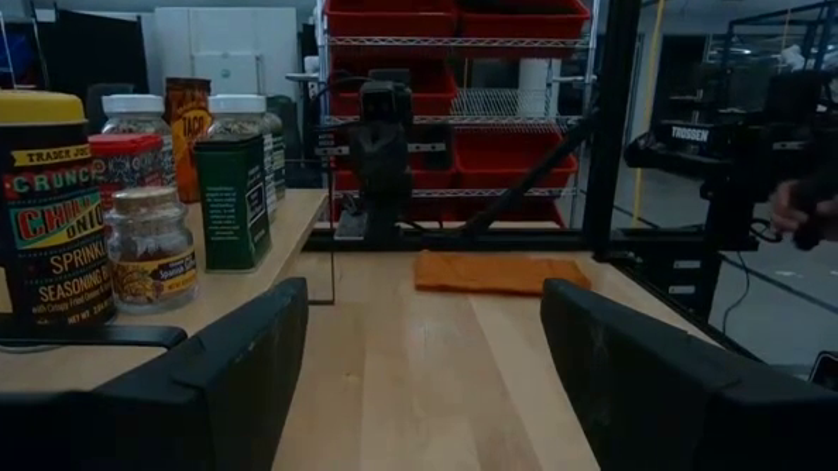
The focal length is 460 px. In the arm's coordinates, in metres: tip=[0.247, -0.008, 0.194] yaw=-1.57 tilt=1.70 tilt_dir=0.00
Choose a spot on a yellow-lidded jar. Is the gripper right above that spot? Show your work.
Yellow-lidded jar: at (24, 203)
Where the gripper would land: below the picture
Gap right in the picture ≈ -0.161 m
Gap up in the picture ≈ 0.081 m
Picture right, in the arm's axes = (cos(yaw), sin(yaw)) = (cos(-1.57), sin(-1.57)) = (0.001, -1.000)
Picture up, in the arm's axes = (-sin(yaw), cos(yaw)) = (1.000, 0.001)
Move = gap right × picture right + gap up × picture up = -0.161 × (0.001, -1.000) + 0.081 × (1.000, 0.001) = (0.081, 0.161) m
New position = tip + move = (0.247, -0.008) + (0.081, 0.161) = (0.328, 0.153) m
Length of the move = √(0.081² + 0.161²) = 0.180 m
Lined up (within 0.02 m)? 0.180 ≥ 0.02, so no
